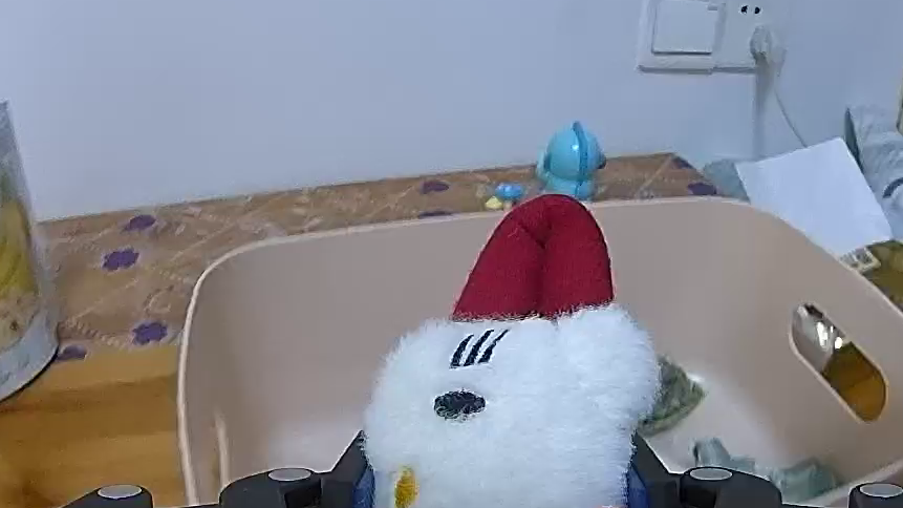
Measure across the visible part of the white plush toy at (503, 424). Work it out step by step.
True span: about 4.3 cm
Edge pixels: (365, 417), (632, 431)
Span in the image = sqrt((632 - 365)^2 + (431 - 417)^2) = 267 px
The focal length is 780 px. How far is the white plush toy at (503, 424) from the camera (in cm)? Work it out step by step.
Depth = focal length * true span / span in the image = 780 * 4.3 / 267 = 12.6 cm
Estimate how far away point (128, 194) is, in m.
0.585
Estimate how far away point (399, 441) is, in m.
0.118
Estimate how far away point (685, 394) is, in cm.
39.4
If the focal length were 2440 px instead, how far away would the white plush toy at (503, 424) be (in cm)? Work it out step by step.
Depth = focal length * true span / span in the image = 2440 * 4.3 / 267 = 39.3 cm
